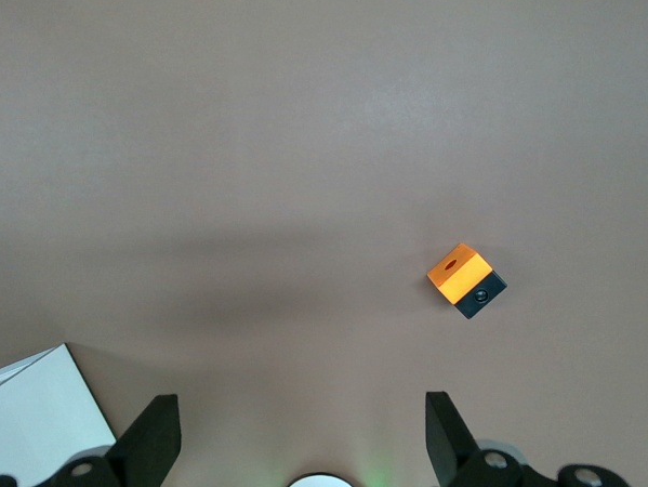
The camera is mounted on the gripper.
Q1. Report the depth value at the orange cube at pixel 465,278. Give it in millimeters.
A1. 562 millimeters

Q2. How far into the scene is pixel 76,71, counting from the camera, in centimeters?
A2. 59.3 centimeters

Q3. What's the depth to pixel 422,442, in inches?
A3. 27.4 inches

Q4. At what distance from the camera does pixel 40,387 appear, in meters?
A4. 0.593 meters

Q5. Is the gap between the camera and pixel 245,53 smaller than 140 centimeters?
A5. yes

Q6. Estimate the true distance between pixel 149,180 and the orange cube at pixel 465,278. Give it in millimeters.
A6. 474 millimeters

